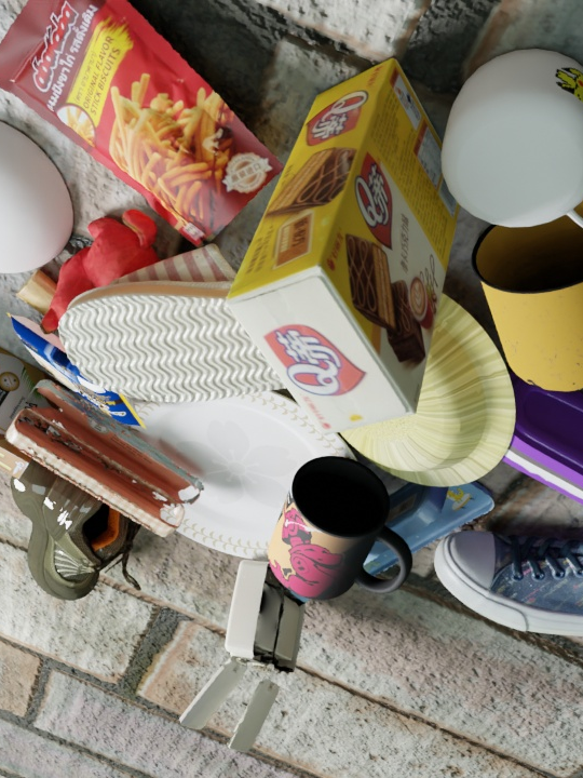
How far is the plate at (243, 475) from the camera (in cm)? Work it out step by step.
Opposite edges: (151, 442), (344, 442)
Real span ≈ 17.8 cm
Span in the image = 344 - 151 = 193 px
Focal length ≈ 990 px
Depth = focal length × real span / span in the image = 990 × 17.8 / 193 = 91.3 cm
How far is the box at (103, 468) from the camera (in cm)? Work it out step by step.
Opposite edges: (19, 411), (184, 513)
Real span ≈ 17.8 cm
Span in the image = √((184 - 19)² + (513 - 411)²) = 194 px
Depth = focal length × real span / span in the image = 990 × 17.8 / 194 = 90.8 cm
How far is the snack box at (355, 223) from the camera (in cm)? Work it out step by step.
Opposite edges: (393, 59), (314, 420)
Real span ≈ 22.4 cm
Span in the image = √((393 - 314)² + (420 - 59)²) = 370 px
Depth = focal length × real span / span in the image = 990 × 22.4 / 370 = 59.9 cm
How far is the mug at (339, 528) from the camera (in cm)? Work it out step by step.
Opposite edges: (266, 552), (411, 552)
Real span ≈ 12.2 cm
Span in the image = 411 - 266 = 145 px
Depth = focal length × real span / span in the image = 990 × 12.2 / 145 = 83.3 cm
